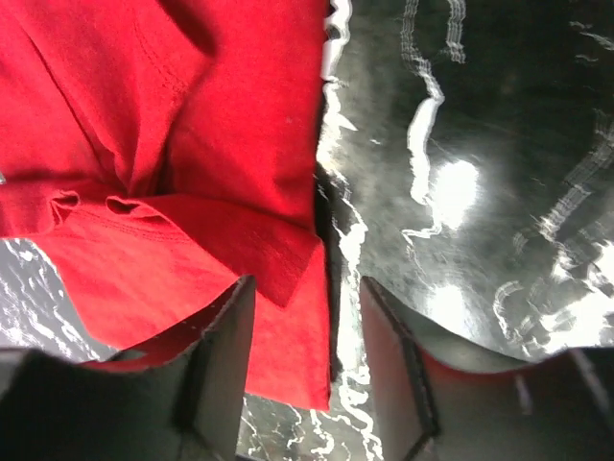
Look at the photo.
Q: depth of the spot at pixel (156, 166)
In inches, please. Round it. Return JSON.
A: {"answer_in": 8}
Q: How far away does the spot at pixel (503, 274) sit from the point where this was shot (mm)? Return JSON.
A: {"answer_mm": 189}
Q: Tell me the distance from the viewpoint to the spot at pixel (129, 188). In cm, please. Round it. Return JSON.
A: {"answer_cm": 21}
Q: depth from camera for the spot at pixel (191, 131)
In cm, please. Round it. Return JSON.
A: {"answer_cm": 18}
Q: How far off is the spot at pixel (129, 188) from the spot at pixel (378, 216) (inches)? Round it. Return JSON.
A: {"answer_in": 5}
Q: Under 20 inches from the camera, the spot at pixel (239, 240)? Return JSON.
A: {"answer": true}
